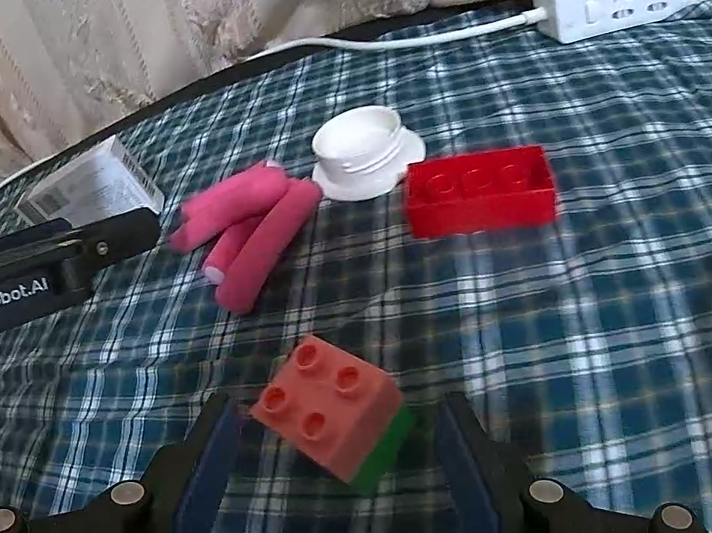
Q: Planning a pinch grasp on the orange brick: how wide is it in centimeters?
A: 3.5 cm
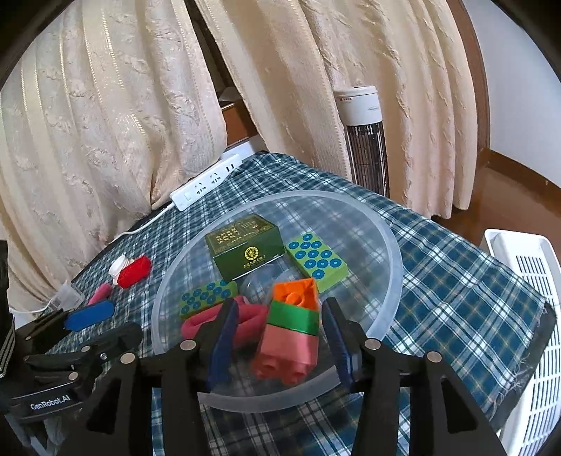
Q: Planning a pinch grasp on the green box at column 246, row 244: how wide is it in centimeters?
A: 6.4 cm
